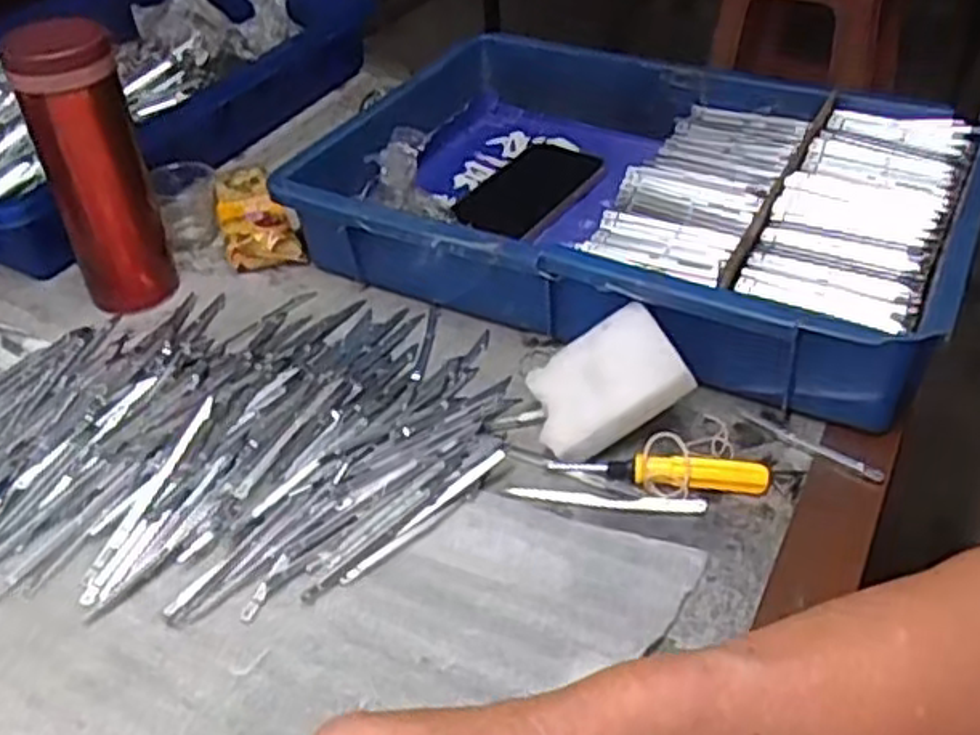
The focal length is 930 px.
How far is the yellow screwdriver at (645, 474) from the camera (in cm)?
49.7
